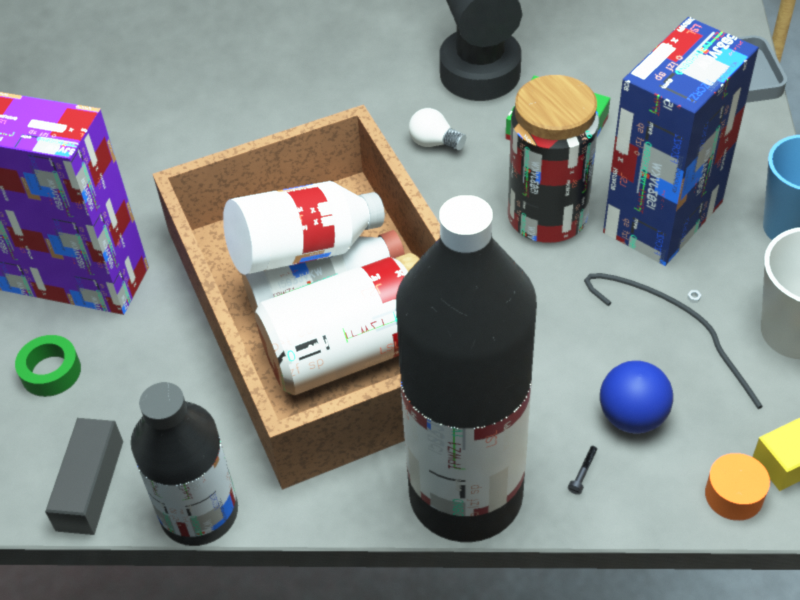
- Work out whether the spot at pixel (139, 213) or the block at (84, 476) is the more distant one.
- The spot at pixel (139, 213).
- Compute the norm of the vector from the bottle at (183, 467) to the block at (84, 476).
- It comes to 4.9 inches.
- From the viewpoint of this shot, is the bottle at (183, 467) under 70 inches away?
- Yes
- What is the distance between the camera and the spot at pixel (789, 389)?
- 39.0 inches from the camera.
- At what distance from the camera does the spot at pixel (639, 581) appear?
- Maybe 75.0 inches.
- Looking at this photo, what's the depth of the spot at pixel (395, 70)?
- Around 49.5 inches.
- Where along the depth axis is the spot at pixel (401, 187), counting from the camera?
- Somewhere near 41.4 inches.
